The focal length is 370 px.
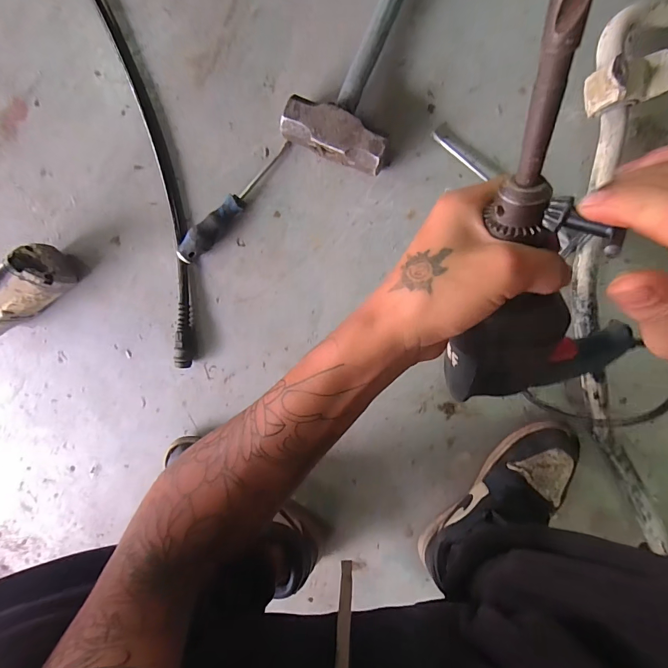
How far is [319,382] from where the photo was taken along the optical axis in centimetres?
21.3

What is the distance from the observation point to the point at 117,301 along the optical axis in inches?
21.61

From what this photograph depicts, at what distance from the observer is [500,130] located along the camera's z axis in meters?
0.462

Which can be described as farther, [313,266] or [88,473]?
[88,473]

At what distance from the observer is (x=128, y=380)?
22.26 inches

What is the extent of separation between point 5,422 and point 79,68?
0.542 metres

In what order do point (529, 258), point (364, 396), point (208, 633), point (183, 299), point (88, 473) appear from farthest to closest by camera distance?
point (88, 473) → point (183, 299) → point (208, 633) → point (364, 396) → point (529, 258)

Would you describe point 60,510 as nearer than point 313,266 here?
No

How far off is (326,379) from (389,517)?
44.3cm

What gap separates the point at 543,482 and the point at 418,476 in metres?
0.162

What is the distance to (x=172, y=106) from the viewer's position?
1.635ft

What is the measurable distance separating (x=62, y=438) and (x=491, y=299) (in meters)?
0.681

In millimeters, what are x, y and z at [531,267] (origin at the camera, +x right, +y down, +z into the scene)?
(97, -32, 182)

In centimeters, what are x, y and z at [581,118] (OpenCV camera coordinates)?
(29.6, -25.7, 44.3)

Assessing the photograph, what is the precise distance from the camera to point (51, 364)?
57.5 centimetres

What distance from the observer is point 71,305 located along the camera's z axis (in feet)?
1.833

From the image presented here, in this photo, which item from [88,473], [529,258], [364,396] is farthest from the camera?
[88,473]

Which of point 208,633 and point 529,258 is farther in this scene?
point 208,633

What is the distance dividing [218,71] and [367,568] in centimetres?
74.2

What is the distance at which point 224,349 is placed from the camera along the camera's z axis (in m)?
0.546

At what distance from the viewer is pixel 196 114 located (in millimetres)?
498

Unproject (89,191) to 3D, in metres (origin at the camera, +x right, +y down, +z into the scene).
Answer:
(-0.345, -0.202, 0.524)

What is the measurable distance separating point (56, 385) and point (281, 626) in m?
0.482
